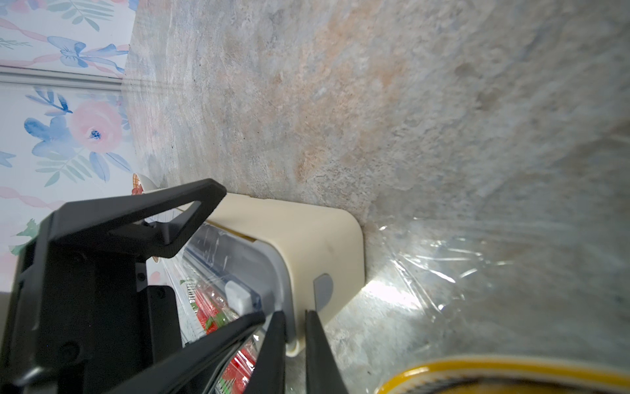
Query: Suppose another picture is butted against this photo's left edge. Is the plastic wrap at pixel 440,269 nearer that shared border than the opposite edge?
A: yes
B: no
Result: B
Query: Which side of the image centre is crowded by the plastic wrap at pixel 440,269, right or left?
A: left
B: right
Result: B
